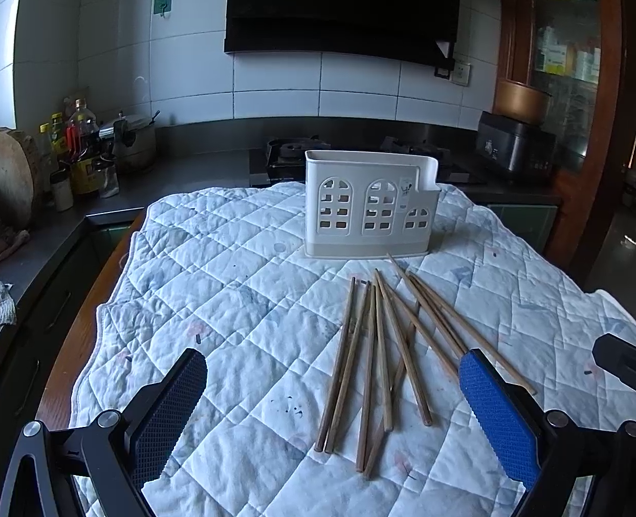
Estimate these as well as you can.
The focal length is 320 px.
What's the camera depth reading for the white utensil holder located at 370,211?
The white utensil holder located at 370,211 has a depth from the camera of 42.5 centimetres.

How far from the camera would you say the quilted cloth located at 237,301 is?
The estimated depth of the quilted cloth located at 237,301 from the camera is 36.8 centimetres.

I need to know which of the point at 497,357 and the point at 392,249 is farther from the camera.
Between the point at 497,357 and the point at 392,249, the one lying at greater depth is the point at 392,249.

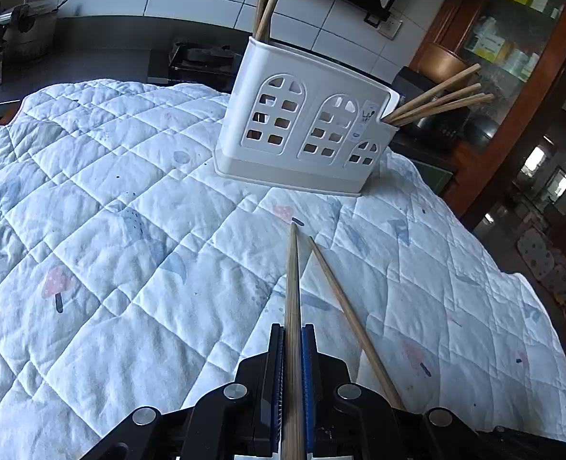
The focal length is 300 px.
What's the camera depth reading for the point at 49,291?
The point at 49,291 has a depth from the camera of 14.5 centimetres.

How far from the camera would you say the point at 517,197 is?
The estimated depth of the point at 517,197 from the camera is 367.5 centimetres.

I need to know which of the point at 206,26 and the quilted cloth located at 108,255 is farther from the camera.
Between the point at 206,26 and the quilted cloth located at 108,255, the one lying at greater depth is the point at 206,26.

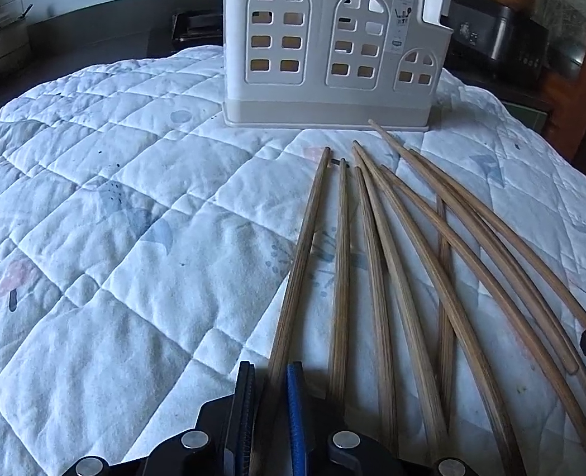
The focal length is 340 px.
What's the camera depth reading for the quilt located at 73,237?
The quilt located at 73,237 has a depth from the camera of 16.6 centimetres.

How far from the camera would you say the chopsticks located at 380,282 is?
The estimated depth of the chopsticks located at 380,282 from the camera is 15.5 centimetres.

I need to know which of the point at 230,279 and the point at 333,428 is farther from the camera.
Between the point at 230,279 and the point at 333,428, the one lying at greater depth is the point at 230,279.

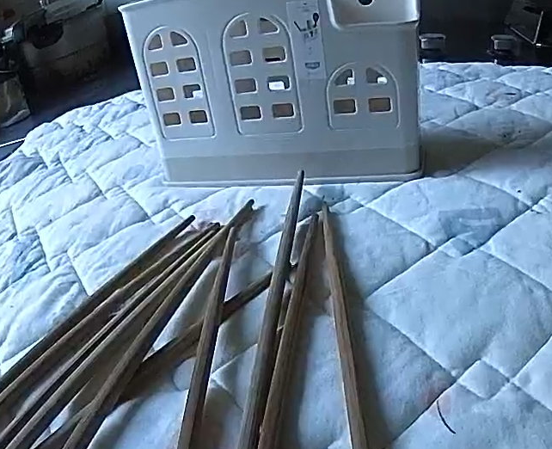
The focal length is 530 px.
What's the camera depth reading for the holder located at 281,81?
The holder located at 281,81 has a depth from the camera of 33.5 centimetres.

How far from the camera would you say the point at 517,413 is?
The estimated depth of the point at 517,413 from the camera is 17.2 centimetres.

I need to know which of the chopsticks located at 265,357 and the point at 228,242 is farther from the camera.
Between the chopsticks located at 265,357 and the point at 228,242, the one lying at greater depth is the point at 228,242.

